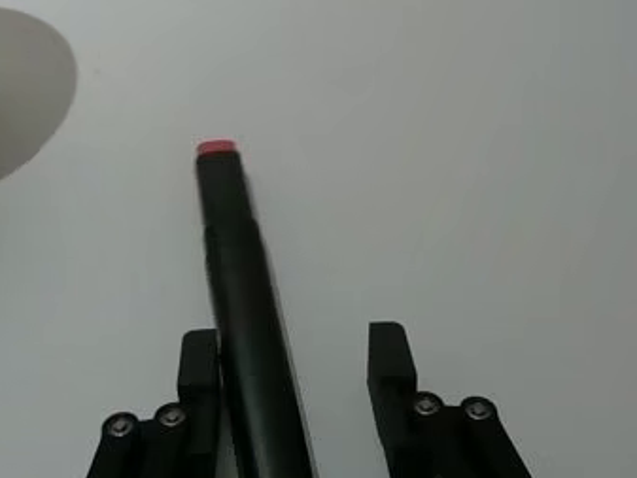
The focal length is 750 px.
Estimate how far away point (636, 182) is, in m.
0.229
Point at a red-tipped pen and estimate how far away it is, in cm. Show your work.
Pixel: (241, 265)
Edges: (219, 330), (280, 320)
Apparent size = √((280 - 219)² + (330 - 320)²) = 62 px
True size ≈ 1.4 cm
Depth = focal length × true size / apparent size = 750 × 1.4 / 62 = 16.9 cm
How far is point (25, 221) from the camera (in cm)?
22.6
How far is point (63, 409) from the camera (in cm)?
19.0
